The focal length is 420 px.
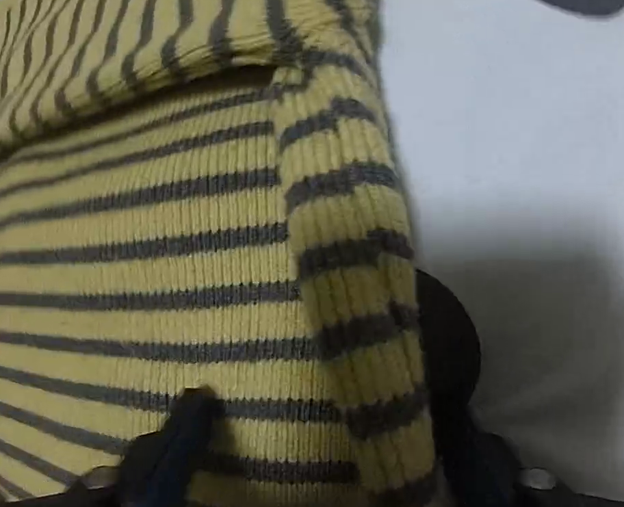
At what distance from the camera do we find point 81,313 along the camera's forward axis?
13.9 centimetres

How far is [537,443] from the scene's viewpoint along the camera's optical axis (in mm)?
100

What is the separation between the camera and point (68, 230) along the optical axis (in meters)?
0.148

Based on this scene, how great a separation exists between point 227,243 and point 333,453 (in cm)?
6.4

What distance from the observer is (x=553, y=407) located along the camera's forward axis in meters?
0.102

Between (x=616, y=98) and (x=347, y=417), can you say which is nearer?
(x=347, y=417)

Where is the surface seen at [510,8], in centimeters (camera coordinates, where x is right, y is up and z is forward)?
(7.8, 9.9, 13.4)

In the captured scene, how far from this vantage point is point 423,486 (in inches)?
3.16

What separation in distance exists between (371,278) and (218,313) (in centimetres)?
4.7

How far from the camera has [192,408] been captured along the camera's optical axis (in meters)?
0.098

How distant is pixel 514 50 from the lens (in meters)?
0.130

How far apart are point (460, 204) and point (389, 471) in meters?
0.082

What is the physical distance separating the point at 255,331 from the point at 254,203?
3.6 cm

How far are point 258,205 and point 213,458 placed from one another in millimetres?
72

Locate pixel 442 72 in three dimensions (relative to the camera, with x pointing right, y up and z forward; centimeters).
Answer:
(4.6, 6.5, 13.6)

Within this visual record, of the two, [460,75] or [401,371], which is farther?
[460,75]

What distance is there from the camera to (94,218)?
14.2 cm

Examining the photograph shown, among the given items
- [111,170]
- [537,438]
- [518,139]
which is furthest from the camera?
[111,170]

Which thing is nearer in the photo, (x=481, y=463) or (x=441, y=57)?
(x=481, y=463)

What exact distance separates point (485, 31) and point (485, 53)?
0.038 ft

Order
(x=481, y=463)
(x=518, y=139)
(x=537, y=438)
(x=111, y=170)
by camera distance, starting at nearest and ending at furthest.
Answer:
1. (x=481, y=463)
2. (x=537, y=438)
3. (x=518, y=139)
4. (x=111, y=170)

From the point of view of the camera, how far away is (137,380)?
122 millimetres

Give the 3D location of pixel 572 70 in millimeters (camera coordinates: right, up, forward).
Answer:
(94, 69, 122)
